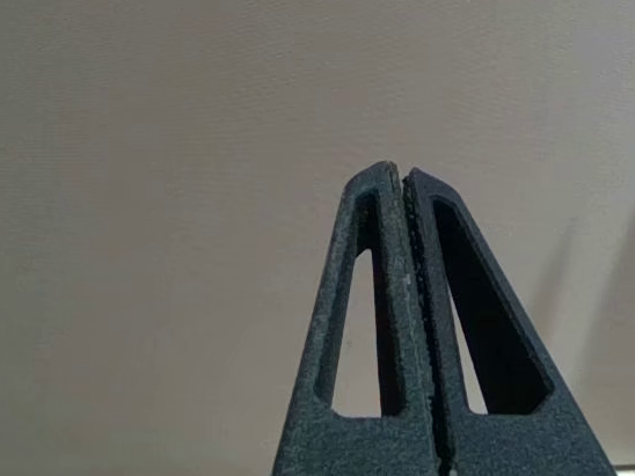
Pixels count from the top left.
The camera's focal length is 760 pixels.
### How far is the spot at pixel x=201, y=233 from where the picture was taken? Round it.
64 centimeters

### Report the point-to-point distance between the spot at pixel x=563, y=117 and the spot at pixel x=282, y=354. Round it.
35 centimeters

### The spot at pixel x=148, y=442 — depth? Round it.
85 centimeters

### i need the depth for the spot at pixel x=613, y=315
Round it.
71 centimeters

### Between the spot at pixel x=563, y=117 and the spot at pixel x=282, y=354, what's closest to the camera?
the spot at pixel x=563, y=117

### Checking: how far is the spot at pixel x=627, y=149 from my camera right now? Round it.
58 centimeters

